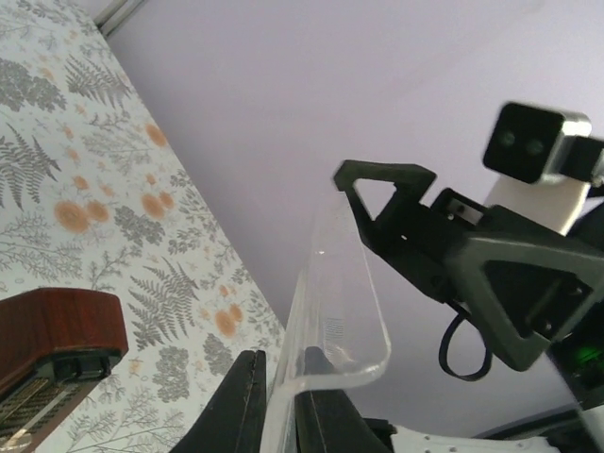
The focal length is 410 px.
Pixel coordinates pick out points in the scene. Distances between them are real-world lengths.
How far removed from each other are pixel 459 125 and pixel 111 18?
25.50 inches

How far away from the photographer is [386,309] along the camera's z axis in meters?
0.741

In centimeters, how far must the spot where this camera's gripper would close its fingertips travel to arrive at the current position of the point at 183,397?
39.4

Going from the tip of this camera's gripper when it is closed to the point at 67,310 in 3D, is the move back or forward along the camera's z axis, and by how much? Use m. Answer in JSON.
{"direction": "forward", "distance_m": 0.047}

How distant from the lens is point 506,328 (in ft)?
0.616

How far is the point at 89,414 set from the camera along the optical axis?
0.334 metres

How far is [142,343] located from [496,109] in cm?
60.1

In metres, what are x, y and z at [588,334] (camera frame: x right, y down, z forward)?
(0.202, 0.076, 0.301)

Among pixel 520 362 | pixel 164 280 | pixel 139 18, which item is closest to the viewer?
pixel 520 362

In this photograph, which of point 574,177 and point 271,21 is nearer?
point 574,177

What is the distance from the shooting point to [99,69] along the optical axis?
63.6 cm

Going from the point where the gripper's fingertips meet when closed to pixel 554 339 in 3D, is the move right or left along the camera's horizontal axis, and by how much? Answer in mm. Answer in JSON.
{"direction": "right", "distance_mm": 120}

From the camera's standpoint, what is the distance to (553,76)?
2.046 feet

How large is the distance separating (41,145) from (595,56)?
0.749m

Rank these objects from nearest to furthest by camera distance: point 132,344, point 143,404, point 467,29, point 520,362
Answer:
point 520,362
point 143,404
point 132,344
point 467,29

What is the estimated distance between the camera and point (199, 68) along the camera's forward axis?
727mm

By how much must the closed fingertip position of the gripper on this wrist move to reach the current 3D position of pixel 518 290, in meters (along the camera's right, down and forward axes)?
(0.108, -0.004, 0.106)

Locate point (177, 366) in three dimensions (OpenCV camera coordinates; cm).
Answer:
(-14.1, 15.9, 45.2)

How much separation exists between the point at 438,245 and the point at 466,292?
3.75 inches

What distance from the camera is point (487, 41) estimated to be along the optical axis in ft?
2.070

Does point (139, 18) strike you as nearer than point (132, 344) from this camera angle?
No

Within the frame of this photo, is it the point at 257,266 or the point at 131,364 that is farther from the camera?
the point at 257,266

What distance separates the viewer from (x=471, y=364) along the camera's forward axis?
2.392 ft

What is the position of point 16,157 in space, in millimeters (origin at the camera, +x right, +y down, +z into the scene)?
(-298, -72, 403)

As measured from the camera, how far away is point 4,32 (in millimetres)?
482

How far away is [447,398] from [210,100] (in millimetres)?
688

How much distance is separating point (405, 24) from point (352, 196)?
0.514 meters
